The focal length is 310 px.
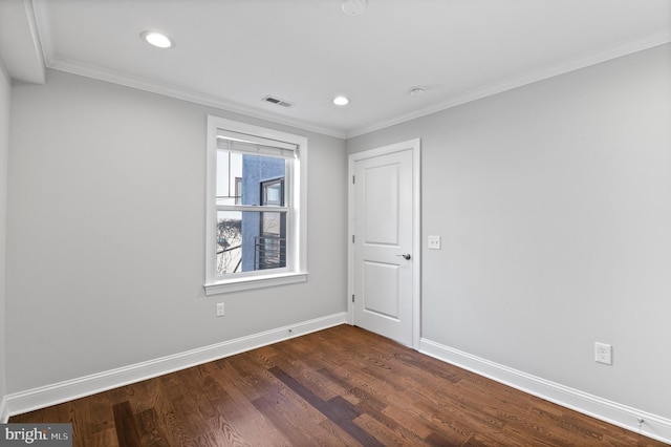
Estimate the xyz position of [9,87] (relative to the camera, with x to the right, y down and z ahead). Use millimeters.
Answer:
(-2082, -868, 1999)

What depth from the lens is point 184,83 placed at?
253 cm

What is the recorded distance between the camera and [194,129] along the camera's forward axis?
2768 millimetres

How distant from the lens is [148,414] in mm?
2029

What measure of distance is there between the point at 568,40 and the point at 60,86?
3362 millimetres

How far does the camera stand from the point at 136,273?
8.09 feet

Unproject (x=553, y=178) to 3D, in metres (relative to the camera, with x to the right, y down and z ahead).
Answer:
(1.57, -0.32, 2.26)

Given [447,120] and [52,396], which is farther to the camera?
[447,120]

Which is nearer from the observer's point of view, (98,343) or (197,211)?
(98,343)

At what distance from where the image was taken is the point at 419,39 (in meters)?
1.93

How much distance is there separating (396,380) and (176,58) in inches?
114

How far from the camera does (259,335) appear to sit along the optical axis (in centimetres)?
315

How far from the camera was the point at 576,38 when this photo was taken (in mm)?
1900

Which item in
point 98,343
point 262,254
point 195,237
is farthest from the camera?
point 262,254

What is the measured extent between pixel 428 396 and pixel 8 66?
3453mm

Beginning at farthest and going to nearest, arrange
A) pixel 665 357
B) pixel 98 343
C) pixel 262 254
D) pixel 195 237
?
pixel 262 254
pixel 195 237
pixel 98 343
pixel 665 357

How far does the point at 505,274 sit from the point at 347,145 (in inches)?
92.0

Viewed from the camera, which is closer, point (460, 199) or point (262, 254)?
point (460, 199)

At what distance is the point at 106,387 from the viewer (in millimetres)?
2318

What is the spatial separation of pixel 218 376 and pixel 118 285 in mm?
1054

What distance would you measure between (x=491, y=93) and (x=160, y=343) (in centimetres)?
342

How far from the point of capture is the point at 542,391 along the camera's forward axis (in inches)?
89.4

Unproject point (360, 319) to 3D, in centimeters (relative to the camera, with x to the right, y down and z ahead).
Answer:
(30, 116, 378)
